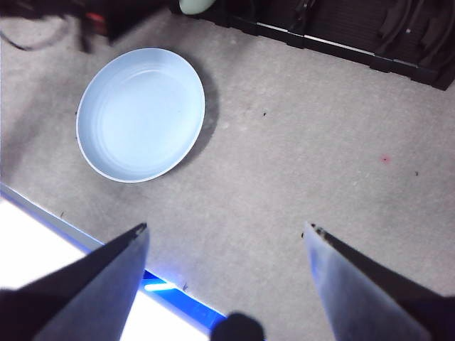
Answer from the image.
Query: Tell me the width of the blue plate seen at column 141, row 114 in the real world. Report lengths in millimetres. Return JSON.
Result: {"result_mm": 200}
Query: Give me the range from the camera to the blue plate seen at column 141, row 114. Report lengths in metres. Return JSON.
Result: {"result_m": 0.477}
